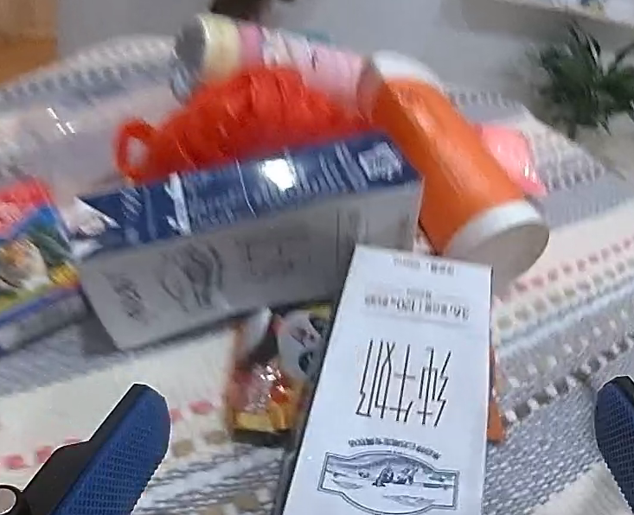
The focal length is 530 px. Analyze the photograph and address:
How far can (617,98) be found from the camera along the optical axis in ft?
5.514

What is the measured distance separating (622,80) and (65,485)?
2079 millimetres

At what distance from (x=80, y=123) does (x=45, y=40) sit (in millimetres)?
3037

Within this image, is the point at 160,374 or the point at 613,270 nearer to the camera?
the point at 160,374

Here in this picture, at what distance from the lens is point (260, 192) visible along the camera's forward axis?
0.219 m

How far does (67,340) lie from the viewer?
23.4cm

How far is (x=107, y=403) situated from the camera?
0.212m

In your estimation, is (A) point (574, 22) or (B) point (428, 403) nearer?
(B) point (428, 403)

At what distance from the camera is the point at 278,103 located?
26.4cm

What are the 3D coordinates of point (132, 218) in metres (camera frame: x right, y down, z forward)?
(-0.077, -0.016, 0.212)

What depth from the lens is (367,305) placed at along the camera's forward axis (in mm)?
191

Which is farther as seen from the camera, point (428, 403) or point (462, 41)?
point (462, 41)

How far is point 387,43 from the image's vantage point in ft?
6.011

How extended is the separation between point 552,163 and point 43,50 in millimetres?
2942

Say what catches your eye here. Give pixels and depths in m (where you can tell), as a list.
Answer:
- orange cup (452, 180): 0.242 m
- small blue packet (15, 264): 0.233 m
- blue-and-white box (246, 247): 0.219 m
- crumpled snack wrapper (265, 376): 0.202 m
- tabletop (598, 220): 0.335 m
- orange net bag (246, 122)

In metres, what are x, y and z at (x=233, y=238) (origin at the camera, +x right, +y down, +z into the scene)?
(-0.034, -0.007, 0.214)

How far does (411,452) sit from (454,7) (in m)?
1.944

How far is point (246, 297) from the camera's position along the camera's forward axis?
0.236 m
